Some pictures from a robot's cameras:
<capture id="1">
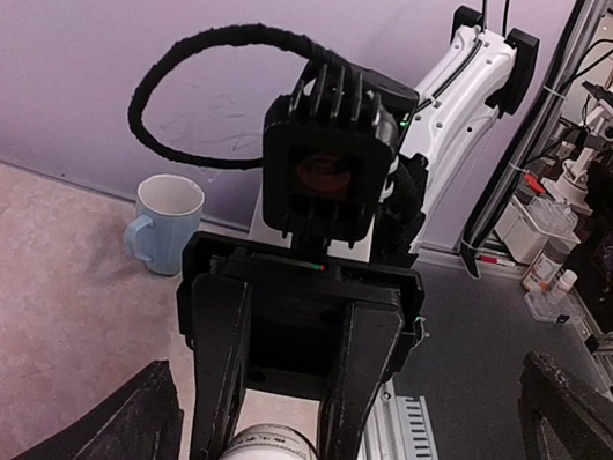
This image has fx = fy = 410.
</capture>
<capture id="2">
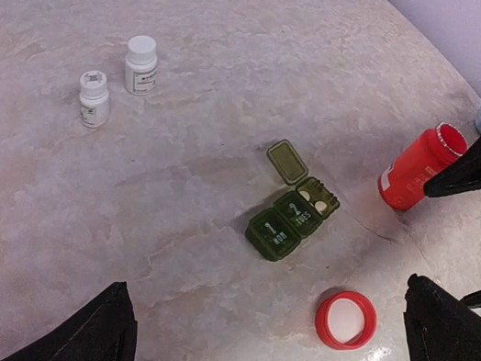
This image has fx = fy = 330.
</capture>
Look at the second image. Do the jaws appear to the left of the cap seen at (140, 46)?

nope

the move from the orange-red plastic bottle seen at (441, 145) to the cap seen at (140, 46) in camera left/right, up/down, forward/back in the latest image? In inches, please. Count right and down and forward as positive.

-11.2, -3.8, 0.7

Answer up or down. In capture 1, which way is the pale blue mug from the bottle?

up

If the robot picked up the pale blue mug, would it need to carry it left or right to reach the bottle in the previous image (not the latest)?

right

